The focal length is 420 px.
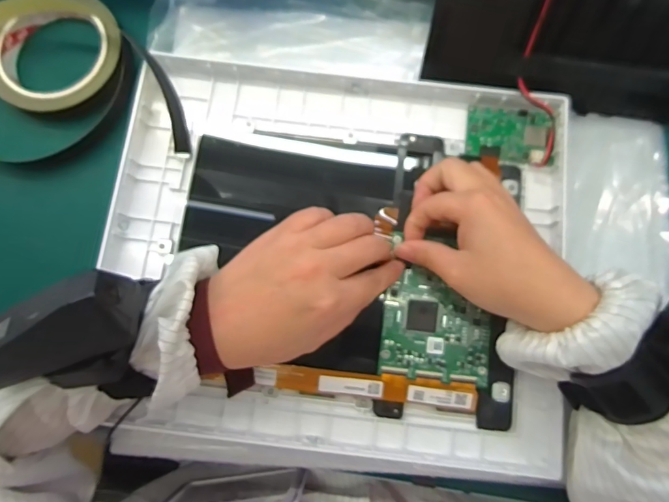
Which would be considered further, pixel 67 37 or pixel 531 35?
pixel 67 37

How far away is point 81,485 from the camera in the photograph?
0.989 ft

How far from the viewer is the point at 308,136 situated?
30.7cm

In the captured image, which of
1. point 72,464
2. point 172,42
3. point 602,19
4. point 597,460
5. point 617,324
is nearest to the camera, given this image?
point 617,324

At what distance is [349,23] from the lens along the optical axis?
0.32 meters

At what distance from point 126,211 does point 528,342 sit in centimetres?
27.2

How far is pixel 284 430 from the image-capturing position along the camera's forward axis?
27.2 cm

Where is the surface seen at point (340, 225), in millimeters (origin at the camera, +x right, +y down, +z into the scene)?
(4, -14, 235)

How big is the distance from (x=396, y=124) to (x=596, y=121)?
0.501ft

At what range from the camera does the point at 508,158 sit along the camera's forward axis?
0.968 ft

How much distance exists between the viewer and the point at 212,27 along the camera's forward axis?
32.5 cm

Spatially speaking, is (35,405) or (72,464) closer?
(35,405)

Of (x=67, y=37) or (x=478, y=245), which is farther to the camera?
(x=67, y=37)

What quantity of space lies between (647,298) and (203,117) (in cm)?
29.7

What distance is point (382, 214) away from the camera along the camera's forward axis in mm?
293

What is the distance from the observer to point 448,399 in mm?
261

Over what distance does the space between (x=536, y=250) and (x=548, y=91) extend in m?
0.14

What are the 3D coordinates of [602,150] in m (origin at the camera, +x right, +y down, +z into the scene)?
(0.201, -0.075, 0.301)

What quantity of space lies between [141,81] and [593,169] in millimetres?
332

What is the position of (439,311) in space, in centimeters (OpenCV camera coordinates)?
(6.9, 4.0, 27.0)

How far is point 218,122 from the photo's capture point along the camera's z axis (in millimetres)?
309

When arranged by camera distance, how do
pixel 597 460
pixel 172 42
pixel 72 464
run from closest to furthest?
pixel 597 460, pixel 72 464, pixel 172 42

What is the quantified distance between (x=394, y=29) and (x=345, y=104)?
7.5 centimetres
